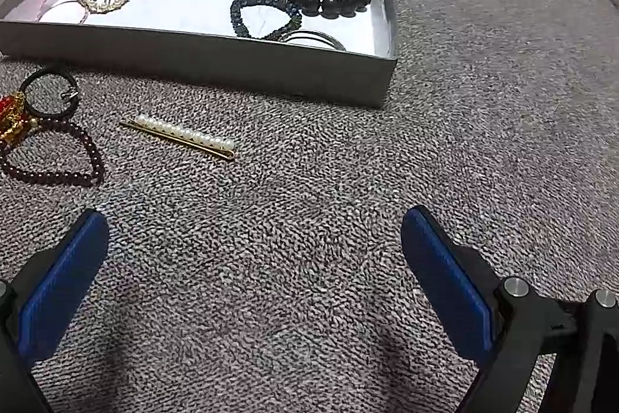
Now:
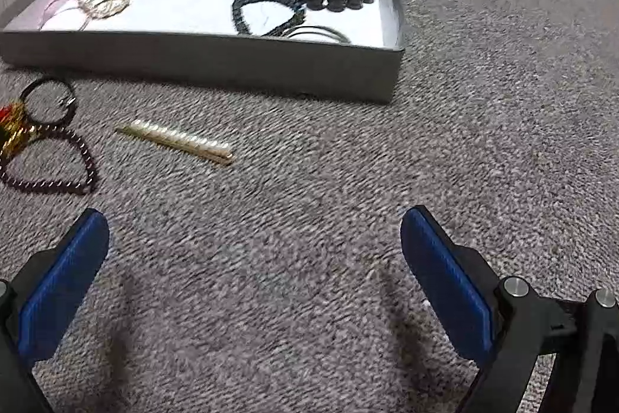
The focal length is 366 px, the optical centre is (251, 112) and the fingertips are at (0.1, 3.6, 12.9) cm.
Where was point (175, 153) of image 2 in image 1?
[179, 147]
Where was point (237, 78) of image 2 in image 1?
[237, 78]
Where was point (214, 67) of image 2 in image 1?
[215, 67]
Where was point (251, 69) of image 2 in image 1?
[251, 70]
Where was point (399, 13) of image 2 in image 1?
[392, 23]
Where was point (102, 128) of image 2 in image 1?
[106, 122]
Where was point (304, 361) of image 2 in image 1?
[304, 345]
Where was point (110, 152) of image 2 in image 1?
[115, 145]
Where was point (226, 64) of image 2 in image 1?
[226, 65]
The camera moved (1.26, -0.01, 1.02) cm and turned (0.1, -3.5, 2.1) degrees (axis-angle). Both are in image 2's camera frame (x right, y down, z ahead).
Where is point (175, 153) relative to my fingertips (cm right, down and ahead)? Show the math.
Match in image 1: (179, 147)
Lens distortion: small
With the camera's turn undone = (179, 147) rotated by (-0.1, 3.5, -2.1) degrees = (203, 149)
Shift in x = 203 - 175 = 28 px
Pixels from centre = 203 - 251 = -48 px
Depth = (focal length * move right - pixels from centre * move ahead) / shift = (366 * 1.26 - (-48) * 1.02) / 28 = (461.16 - (-48.96)) / 28 = 510.12 / 28 = 18.2 cm
Right of the camera = (x - centre x) * depth / focal length = (175 - 251) * 18.2 / 366 = -3.8 cm
Down from the camera = (y - centre y) * depth / focal length = (153 - 112) * 18.2 / 366 = 2.0 cm
From the fingertips = (right, down, depth) - fingertips = (-3.8, 2.0, 18.2) - (0.1, 3.6, 12.9) = (-3.9, -1.6, 5.3) cm
Between the fingers? no
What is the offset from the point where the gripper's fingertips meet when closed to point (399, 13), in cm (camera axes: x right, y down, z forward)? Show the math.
Match in image 1: (392, 23)
Lens distortion: too large to triangulate
Estimated depth: about 20.0 cm
Right of the camera: about 8.9 cm
Down from the camera: about -5.9 cm
From the fingertips = (right, down, depth) - fingertips = (8.9, -5.9, 20.0) - (0.1, 3.6, 12.9) = (8.8, -9.5, 7.1) cm
Between the fingers? no
